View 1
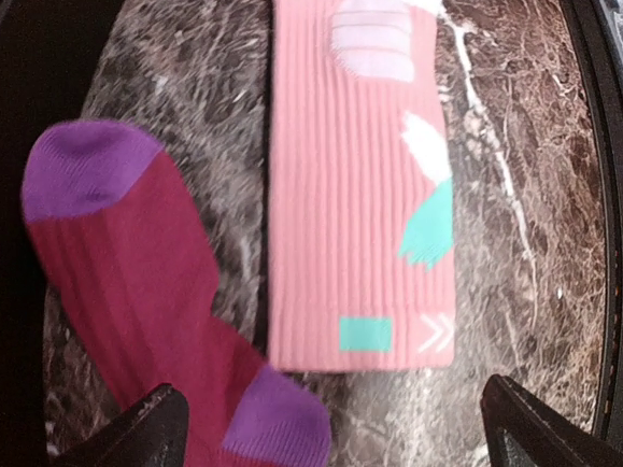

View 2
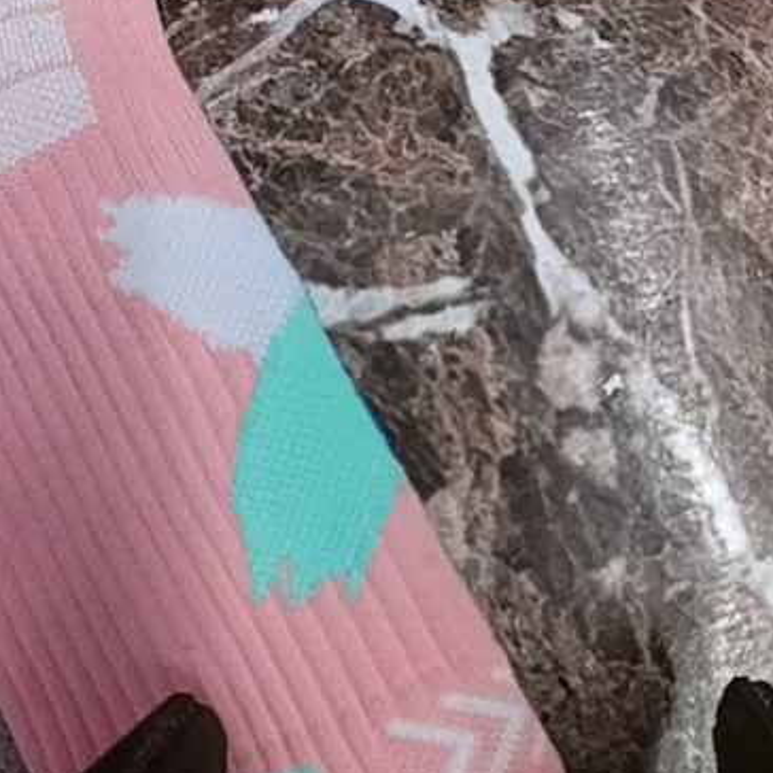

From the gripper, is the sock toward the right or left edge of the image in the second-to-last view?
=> left
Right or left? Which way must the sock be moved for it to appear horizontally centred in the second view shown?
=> right
